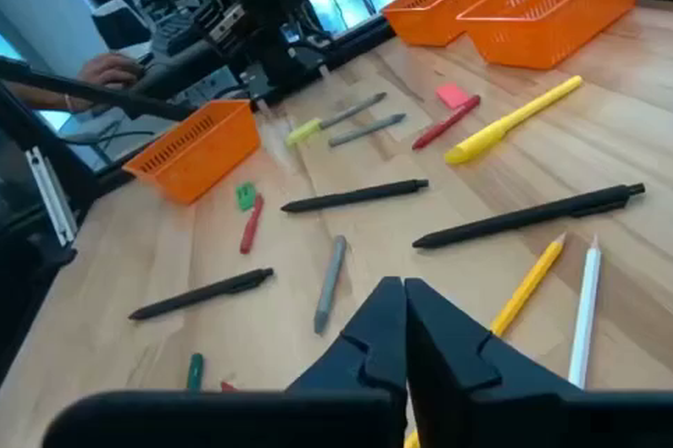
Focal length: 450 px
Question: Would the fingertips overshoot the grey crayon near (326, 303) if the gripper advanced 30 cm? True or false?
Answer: true

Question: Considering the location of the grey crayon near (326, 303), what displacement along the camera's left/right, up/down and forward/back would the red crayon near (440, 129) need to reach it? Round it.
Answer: 10 cm left / 14 cm down / 12 cm back

